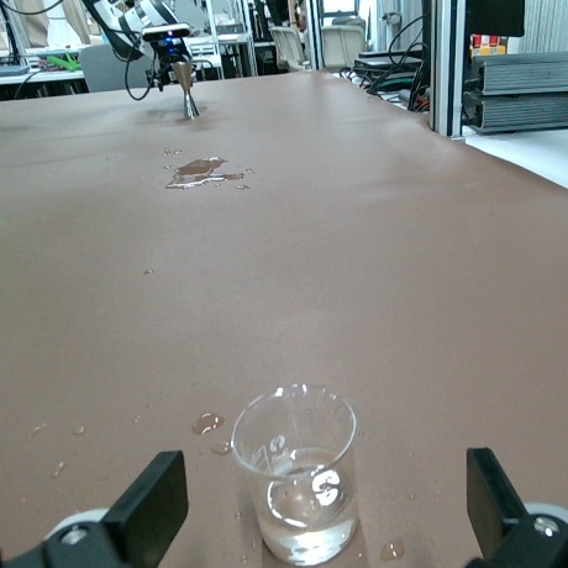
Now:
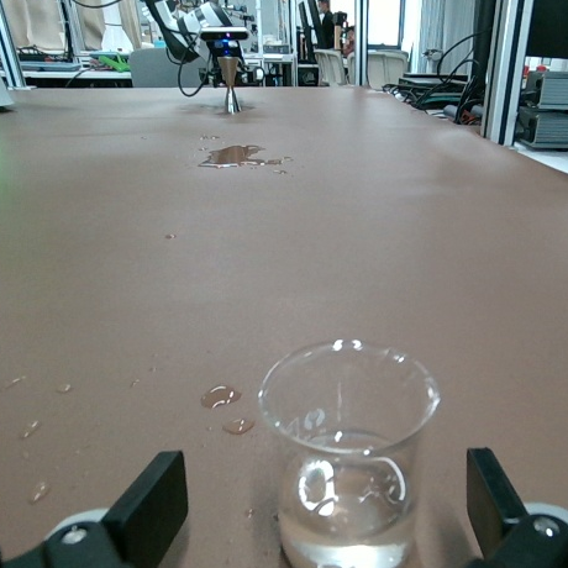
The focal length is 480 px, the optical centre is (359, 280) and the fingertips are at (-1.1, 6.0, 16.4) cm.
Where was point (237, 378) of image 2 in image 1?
[220, 405]
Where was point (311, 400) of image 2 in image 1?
[273, 431]
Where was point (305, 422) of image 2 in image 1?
[271, 447]
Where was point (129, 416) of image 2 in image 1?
[136, 448]
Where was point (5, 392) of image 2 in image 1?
[31, 439]
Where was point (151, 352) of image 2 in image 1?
[146, 389]
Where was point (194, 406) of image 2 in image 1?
[187, 434]
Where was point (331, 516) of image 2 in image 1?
[294, 513]
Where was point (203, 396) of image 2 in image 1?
[193, 424]
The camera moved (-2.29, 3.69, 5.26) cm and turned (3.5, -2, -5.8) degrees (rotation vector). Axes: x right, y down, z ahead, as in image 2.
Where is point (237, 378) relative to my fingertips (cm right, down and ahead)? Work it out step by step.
In image 1: (220, 405)
Lens distortion: small
Without the rotation = (220, 405) rotated by (-3.5, 2, 5.8) degrees = (222, 421)
Disparity in y = 421 - 378 = 43 px
Pixels from centre = 421 - 280 = 141 px
Depth = (focal length × move down - pixels from centre × move ahead) / disparity = (480 × 3.69 - 141 × 5.26) / 43 = (1771.2 - 741.66) / 43 = 1029.54 / 43 = 23.9 cm
Right of the camera = (x - centre x) × depth / focal length = (237 - 359) × 23.9 / 480 = -6.1 cm
Down from the camera = (y - centre y) × depth / focal length = (378 - 280) × 23.9 / 480 = 4.9 cm
From the fingertips = (right, down, depth) - fingertips = (-6.1, 4.9, 23.9) - (-1.1, 6.0, 16.4) = (-5.0, -1.1, 7.5) cm
Between the fingers? no
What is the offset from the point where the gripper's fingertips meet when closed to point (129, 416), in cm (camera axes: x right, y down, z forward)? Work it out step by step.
In image 1: (136, 448)
Lens distortion: small
Without the rotation = (136, 448) rotated by (-3.5, 2, 5.8) degrees = (134, 456)
Disparity in y = 456 - 416 = 40 px
Pixels from centre = 456 - 280 = 176 px
Depth = (focal length × move down - pixels from centre × move ahead) / disparity = (480 × 3.69 - 176 × 5.26) / 40 = (1771.2 - 925.76) / 40 = 845.44 / 40 = 21.1 cm
Right of the camera ≈ -10.3 cm
Down from the camera ≈ 6.0 cm
From the fingertips = (right, down, depth) - fingertips = (-10.3, 6.0, 21.1) - (-1.1, 6.0, 16.4) = (-9.2, 0.0, 4.7) cm
Between the fingers? no
